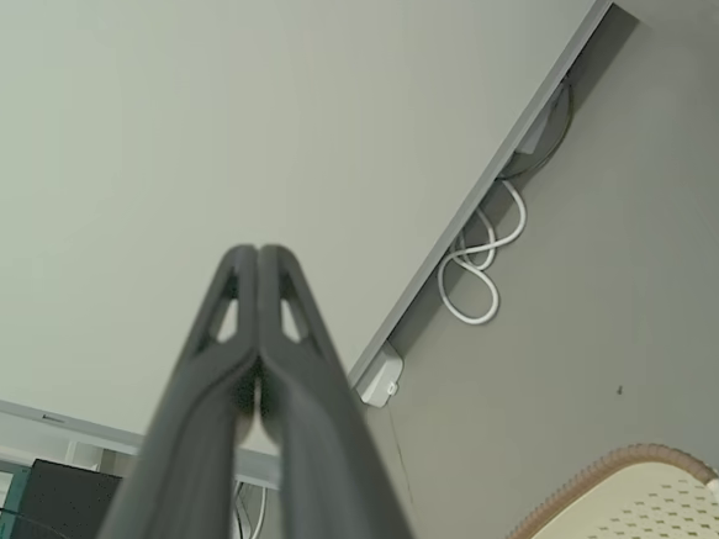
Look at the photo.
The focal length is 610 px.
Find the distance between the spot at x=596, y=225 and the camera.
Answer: 28.7in
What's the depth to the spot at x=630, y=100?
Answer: 29.0in
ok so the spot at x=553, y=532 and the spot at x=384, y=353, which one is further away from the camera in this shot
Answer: The spot at x=384, y=353
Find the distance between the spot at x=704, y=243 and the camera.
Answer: 23.8in
